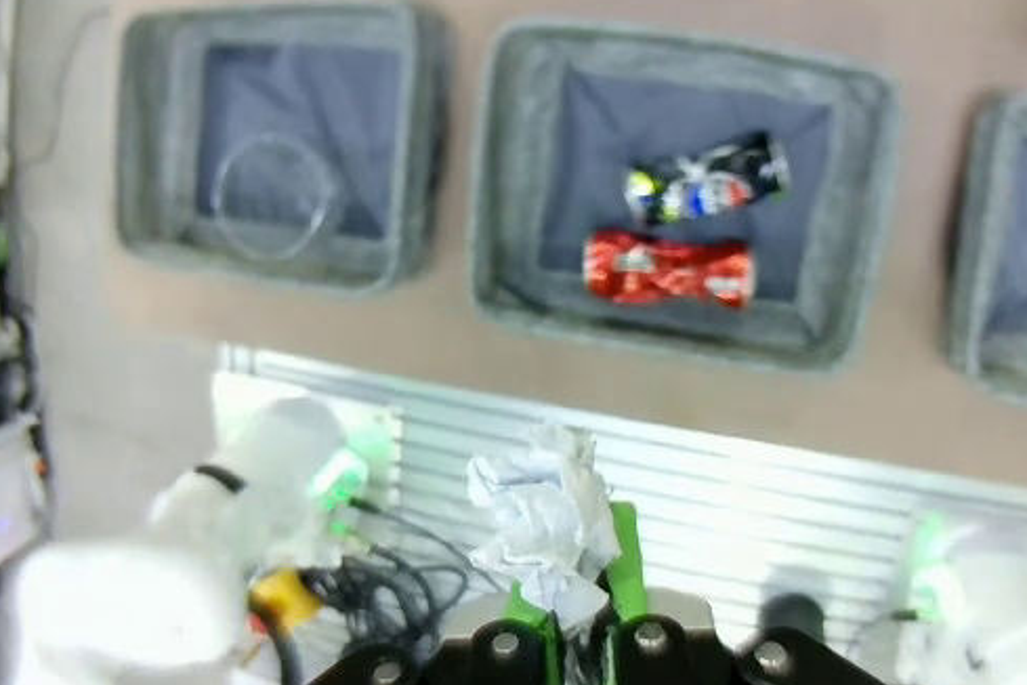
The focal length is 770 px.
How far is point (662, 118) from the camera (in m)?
0.560
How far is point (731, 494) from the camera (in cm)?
80.4
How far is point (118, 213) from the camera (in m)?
0.598
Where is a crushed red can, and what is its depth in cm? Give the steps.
Position in the image: (631, 267)
Opposite edges: (584, 266), (752, 272)
Size in pixels = sqrt((752 - 584)^2 + (272 - 266)^2) = 168 px
Real size: about 12.2 cm
Depth = focal length * real size / size in pixels = 770 * 12.2 / 168 = 55.9 cm
